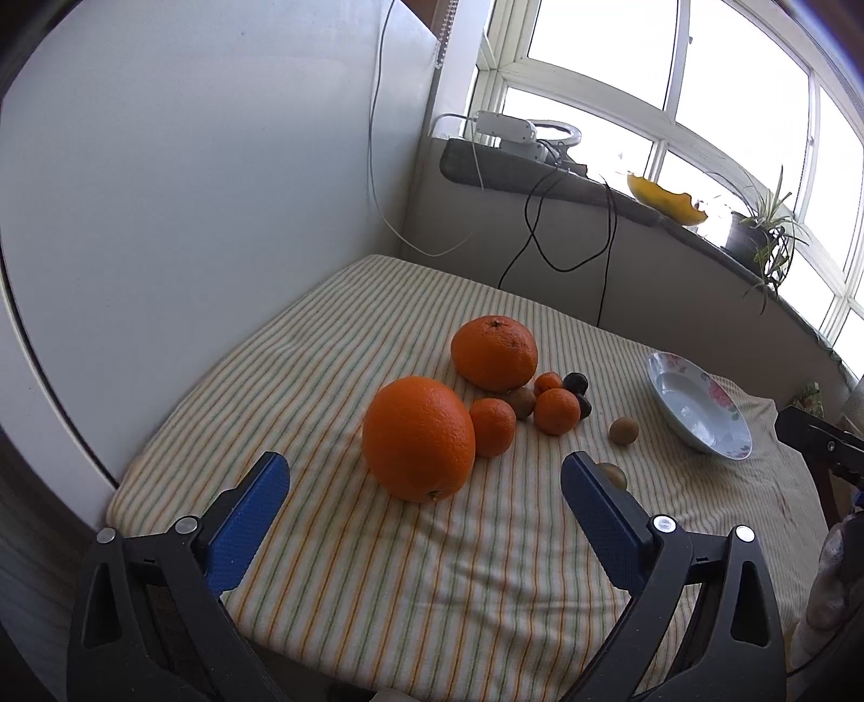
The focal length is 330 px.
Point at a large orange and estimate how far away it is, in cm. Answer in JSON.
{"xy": [418, 430], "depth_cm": 16.0}
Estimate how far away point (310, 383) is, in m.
0.24
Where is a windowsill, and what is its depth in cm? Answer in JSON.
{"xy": [505, 171], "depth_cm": 50.6}
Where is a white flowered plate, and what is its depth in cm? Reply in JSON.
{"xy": [700, 410], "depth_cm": 30.7}
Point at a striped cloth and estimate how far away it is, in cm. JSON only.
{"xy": [481, 593], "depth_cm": 14.1}
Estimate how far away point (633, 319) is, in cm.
58.1
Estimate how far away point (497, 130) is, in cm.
51.4
